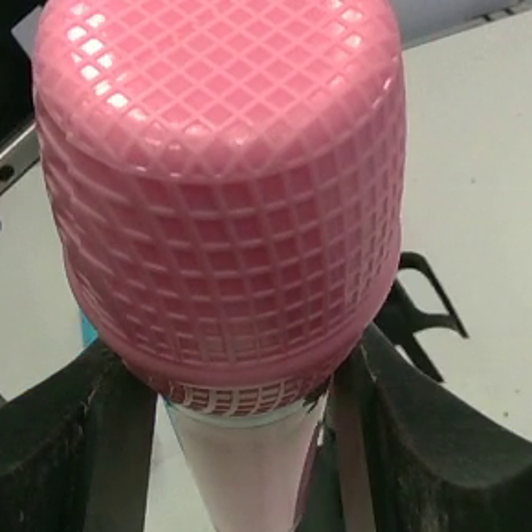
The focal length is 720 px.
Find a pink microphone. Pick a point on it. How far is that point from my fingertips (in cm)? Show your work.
Where the fingertips would meet: pixel (248, 319), depth ≈ 14.9 cm
Pink microphone: pixel (219, 74), depth ≈ 7.5 cm
Ahead = object depth − fingertip depth = 7.5 − 14.9 = -7.4 cm
Right of the fingertips ≈ 0.0 cm
Down from the fingertips ≈ -3.5 cm
Total distance = √(ahead² + right² + down²) = √((-7.4)² + 0.0² + (-3.5)²) = 8.2 cm
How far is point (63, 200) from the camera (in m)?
0.084
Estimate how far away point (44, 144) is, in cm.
8.2
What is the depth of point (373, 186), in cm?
8.4
